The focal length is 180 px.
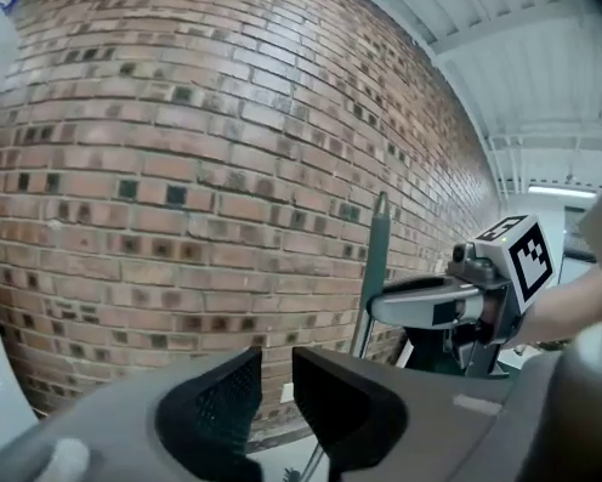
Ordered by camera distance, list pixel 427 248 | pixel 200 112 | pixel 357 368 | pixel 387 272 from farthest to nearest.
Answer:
pixel 427 248 → pixel 387 272 → pixel 200 112 → pixel 357 368

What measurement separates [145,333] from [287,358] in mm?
427

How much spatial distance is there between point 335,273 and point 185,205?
1.524 feet

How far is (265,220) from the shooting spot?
44.3 centimetres

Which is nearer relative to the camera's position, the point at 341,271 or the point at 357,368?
the point at 357,368

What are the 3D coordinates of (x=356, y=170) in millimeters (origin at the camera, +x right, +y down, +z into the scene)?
(180, -227, 580)

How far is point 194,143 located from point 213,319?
0.420 meters

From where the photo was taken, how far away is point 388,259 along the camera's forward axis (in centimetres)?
71.7

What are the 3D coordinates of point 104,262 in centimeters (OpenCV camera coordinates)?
(-41.5, 3.7, 25.9)

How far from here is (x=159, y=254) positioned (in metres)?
0.323

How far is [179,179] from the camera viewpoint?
33.3cm

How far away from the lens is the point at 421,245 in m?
0.859

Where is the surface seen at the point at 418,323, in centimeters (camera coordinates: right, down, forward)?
(10.9, 7.2, 14.7)

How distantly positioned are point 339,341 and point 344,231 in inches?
16.29

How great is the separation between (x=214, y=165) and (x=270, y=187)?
0.463 ft

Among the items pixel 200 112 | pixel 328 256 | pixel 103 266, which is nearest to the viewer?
pixel 103 266

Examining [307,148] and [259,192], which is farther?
[307,148]

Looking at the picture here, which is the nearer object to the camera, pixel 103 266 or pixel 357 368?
pixel 357 368

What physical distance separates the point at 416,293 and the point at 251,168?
0.406 metres

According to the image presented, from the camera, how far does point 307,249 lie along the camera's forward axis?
0.515m

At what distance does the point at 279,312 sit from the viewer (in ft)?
1.605

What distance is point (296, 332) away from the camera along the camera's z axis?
0.528 metres

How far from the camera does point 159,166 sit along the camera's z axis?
30.9 centimetres
